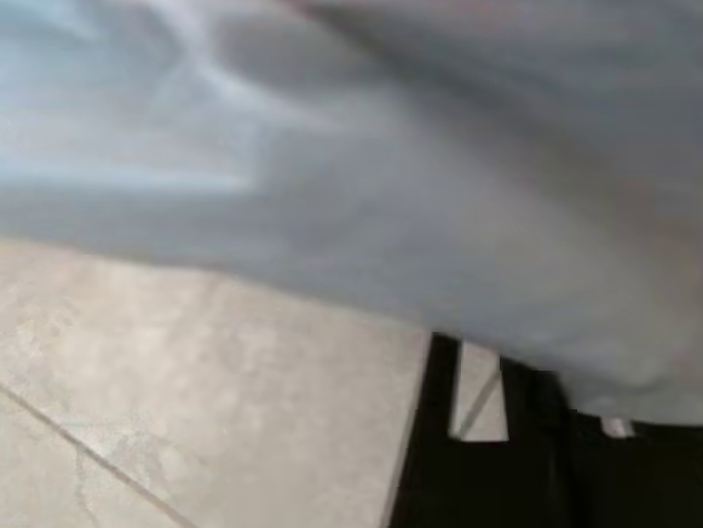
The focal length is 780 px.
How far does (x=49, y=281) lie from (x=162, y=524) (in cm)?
11.4

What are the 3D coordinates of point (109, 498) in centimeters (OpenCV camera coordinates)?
(-9.4, 9.2, 33.0)

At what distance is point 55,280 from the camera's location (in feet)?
1.161

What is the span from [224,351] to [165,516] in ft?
0.219

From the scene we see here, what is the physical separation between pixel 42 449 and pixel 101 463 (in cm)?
2.5

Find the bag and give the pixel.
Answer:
(534, 151)

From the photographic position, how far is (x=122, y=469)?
0.331 meters

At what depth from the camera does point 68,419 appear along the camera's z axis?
0.340 metres

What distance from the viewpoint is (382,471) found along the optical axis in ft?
1.001

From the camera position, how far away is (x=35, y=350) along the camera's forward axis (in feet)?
1.148

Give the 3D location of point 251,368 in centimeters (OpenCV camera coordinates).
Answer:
(-3.9, 4.2, 32.7)

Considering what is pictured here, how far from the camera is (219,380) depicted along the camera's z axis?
32.9 cm

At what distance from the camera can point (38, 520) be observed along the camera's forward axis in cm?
33.5

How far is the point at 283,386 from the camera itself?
1.057 feet
